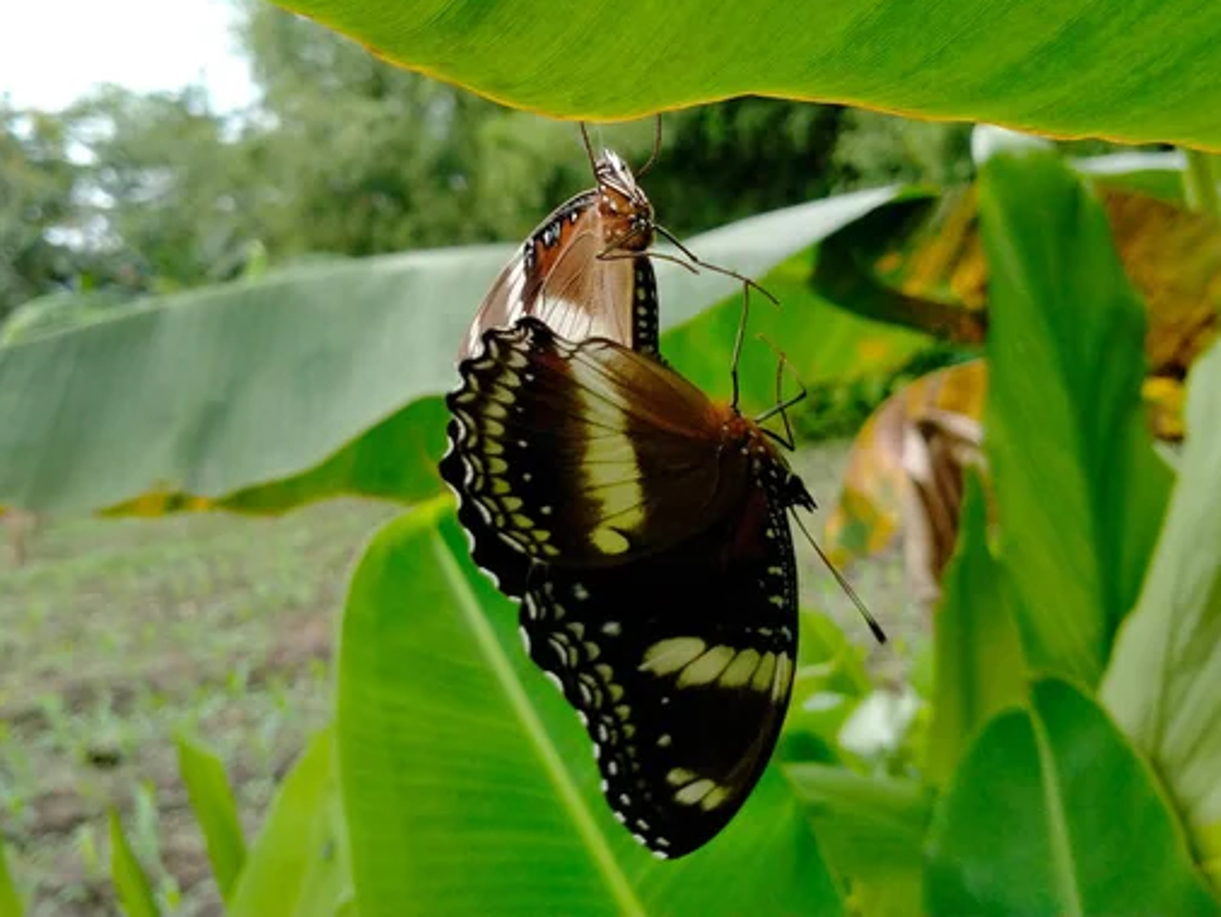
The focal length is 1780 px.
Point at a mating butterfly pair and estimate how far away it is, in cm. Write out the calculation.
Pixel: (628, 520)
Opposite edges: (546, 220), (715, 833)
Size in the image = √((715 − 546)² + (833 − 220)²) = 636 px
True size ≈ 7.4 cm
Depth = focal length × true size ÷ size in the image = 1780 × 7.4 ÷ 636 = 20.7 cm
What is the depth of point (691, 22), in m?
0.20
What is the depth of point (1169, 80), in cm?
21.2
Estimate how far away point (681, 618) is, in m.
0.22
